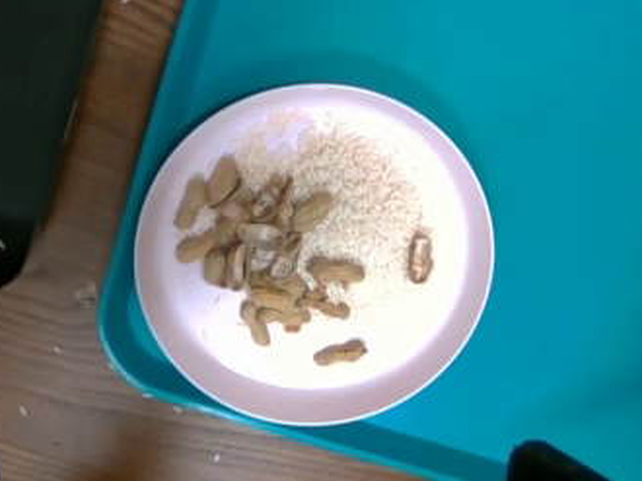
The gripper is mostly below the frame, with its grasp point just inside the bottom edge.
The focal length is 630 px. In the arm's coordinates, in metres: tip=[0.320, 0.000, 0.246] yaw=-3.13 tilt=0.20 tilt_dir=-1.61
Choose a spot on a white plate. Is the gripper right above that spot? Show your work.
White plate: at (265, 382)
Where the gripper would land: (247, 187)
Offset right in the picture ≈ 0.011 m
Offset up in the picture ≈ -0.114 m
Picture right, in the arm's axes = (cos(yaw), sin(yaw)) = (cos(-3.13), sin(-3.13)) = (-1.000, -0.012)
Picture up, in the arm's axes = (-sin(yaw), cos(yaw)) = (0.012, -1.000)
Move = offset right × picture right + offset up × picture up = 0.011 × (-1.000, -0.012) + (-0.114) × (0.012, -1.000) = (-0.012, 0.114) m
New position = tip + move = (0.320, 0.000) + (-0.012, 0.114) = (0.308, 0.114) m
Length of the move = √((-0.012)² + 0.114²) = 0.115 m
Lined up (within 0.02 m)? 0.115 ≥ 0.02, so no
